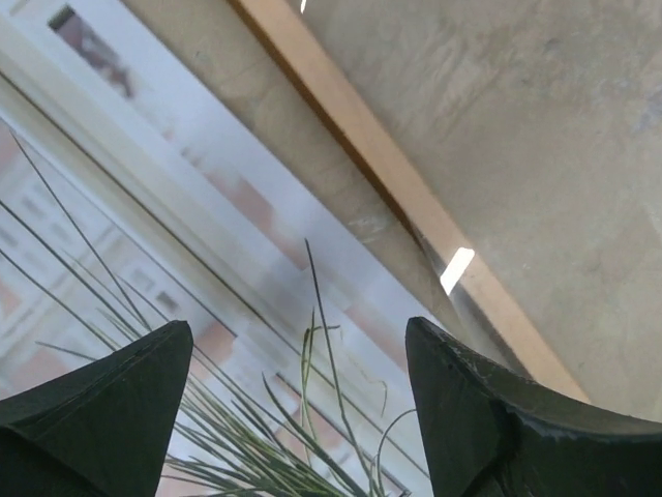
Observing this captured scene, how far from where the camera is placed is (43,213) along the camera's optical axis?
0.19 metres

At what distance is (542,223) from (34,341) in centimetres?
24.3

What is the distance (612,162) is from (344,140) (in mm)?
137

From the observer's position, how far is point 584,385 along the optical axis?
9.08 inches

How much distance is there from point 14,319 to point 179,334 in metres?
0.11

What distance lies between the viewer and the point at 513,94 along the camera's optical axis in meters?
0.22

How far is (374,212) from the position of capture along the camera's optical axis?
0.21 meters

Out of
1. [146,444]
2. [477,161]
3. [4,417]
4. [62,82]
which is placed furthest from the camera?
[477,161]

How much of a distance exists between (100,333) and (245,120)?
0.378 ft

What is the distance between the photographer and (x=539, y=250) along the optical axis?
223mm

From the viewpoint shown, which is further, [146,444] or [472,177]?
[472,177]

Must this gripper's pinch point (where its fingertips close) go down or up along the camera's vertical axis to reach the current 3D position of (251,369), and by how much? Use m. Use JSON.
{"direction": "down", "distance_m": 0.029}

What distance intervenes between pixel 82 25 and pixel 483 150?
0.617ft

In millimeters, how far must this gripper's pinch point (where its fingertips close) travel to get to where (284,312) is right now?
58

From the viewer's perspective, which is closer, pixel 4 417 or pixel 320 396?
pixel 4 417

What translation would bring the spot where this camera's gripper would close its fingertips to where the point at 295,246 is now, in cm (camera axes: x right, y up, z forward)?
(-0.6, 2.7, 5.6)

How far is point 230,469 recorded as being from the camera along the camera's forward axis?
20.5 cm

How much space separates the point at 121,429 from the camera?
9.3cm

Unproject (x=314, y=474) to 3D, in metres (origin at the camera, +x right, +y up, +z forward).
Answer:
(-0.008, -0.108, 0.210)

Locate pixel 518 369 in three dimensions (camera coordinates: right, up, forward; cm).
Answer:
(9.4, -6.1, 22.3)

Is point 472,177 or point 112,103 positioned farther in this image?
point 472,177

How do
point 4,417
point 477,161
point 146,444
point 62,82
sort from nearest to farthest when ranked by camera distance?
1. point 4,417
2. point 146,444
3. point 62,82
4. point 477,161

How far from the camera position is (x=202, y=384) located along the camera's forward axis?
0.20 m

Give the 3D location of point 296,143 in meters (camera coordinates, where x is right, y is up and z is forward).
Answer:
(-0.016, 0.048, 0.204)

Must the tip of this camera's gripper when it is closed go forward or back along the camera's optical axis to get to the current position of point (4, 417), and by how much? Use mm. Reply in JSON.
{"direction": "back", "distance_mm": 80}

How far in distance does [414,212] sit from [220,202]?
0.296 feet

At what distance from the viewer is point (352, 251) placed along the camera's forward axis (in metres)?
0.21
